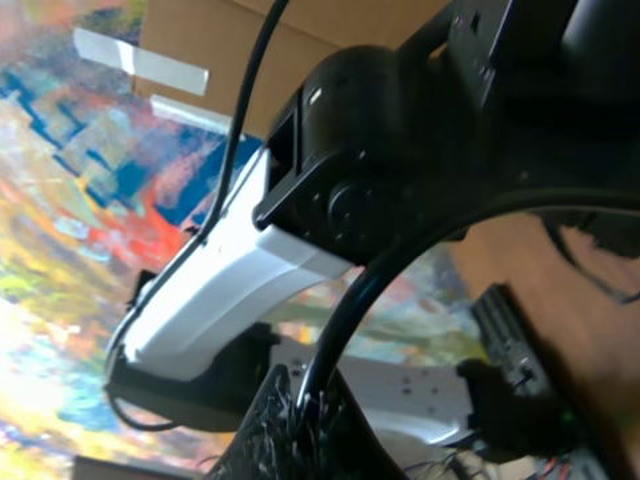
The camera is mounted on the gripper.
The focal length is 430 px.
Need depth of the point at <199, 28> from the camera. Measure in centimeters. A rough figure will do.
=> The depth is 71 centimeters.
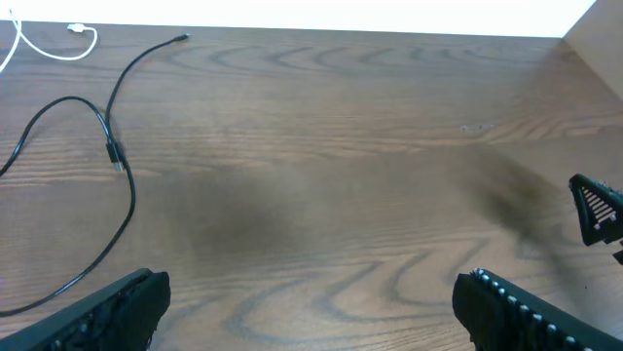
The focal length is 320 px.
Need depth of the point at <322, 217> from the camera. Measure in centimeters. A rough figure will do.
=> The depth is 46 centimeters.
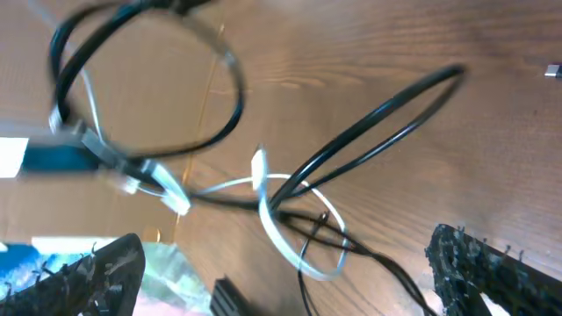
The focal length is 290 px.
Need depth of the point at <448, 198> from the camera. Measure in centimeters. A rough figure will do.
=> The depth is 26 centimeters.
